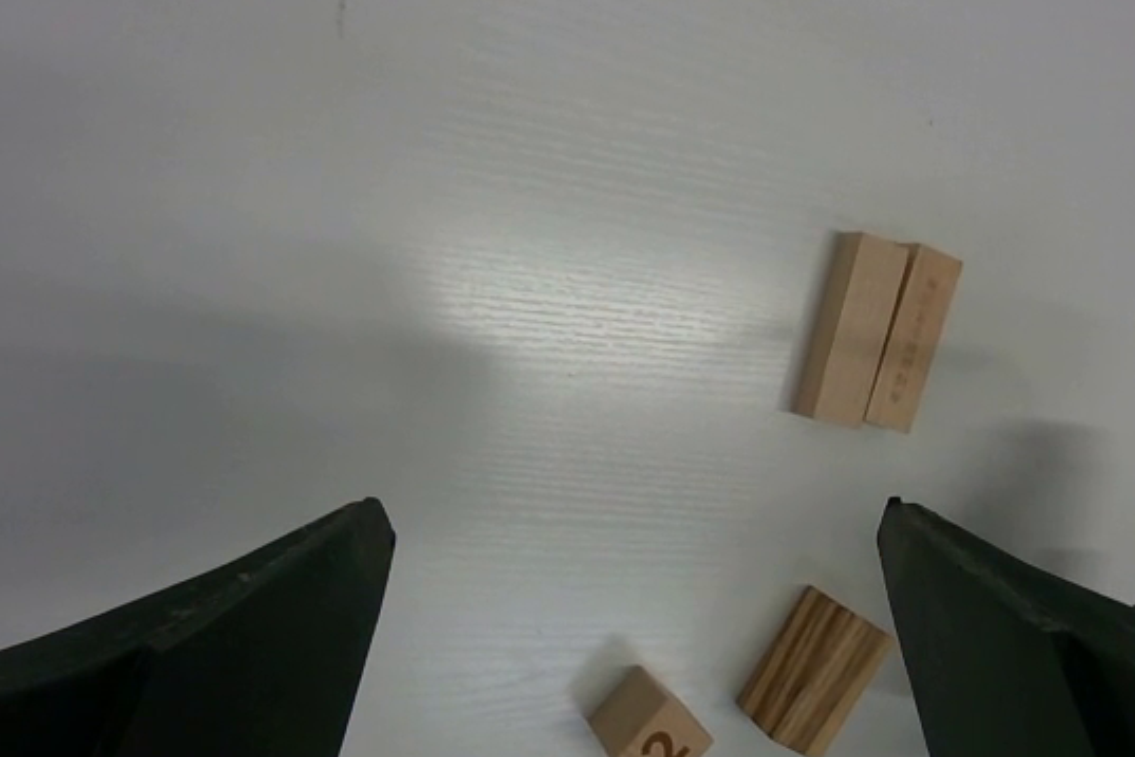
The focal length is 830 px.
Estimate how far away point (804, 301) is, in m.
0.328
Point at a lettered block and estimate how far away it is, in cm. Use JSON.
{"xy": [647, 730], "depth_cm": 30.1}
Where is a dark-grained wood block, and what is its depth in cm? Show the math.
Location: (825, 654)
Edge pixels: (772, 739), (851, 613)
Apparent size = sqrt((851 - 772)^2 + (739 - 613)^2) = 149 px
Physical size: about 5.8 cm
Distance = focal length * physical size / apparent size = 830 * 5.8 / 149 = 32.3 cm
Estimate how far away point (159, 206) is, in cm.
23.7
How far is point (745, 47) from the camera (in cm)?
30.0
